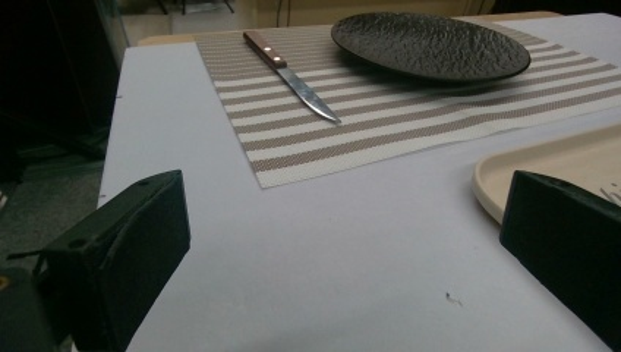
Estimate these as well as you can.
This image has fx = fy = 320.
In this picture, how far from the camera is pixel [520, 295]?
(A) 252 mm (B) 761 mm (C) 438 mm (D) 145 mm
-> (D) 145 mm
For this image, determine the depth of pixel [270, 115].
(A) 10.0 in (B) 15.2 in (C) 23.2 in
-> (A) 10.0 in
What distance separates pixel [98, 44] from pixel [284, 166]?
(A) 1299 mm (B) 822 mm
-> (A) 1299 mm
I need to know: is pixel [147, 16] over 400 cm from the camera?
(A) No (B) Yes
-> (A) No
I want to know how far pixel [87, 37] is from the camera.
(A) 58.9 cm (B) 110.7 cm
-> (B) 110.7 cm
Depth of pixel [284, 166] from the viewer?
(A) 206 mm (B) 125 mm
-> (A) 206 mm
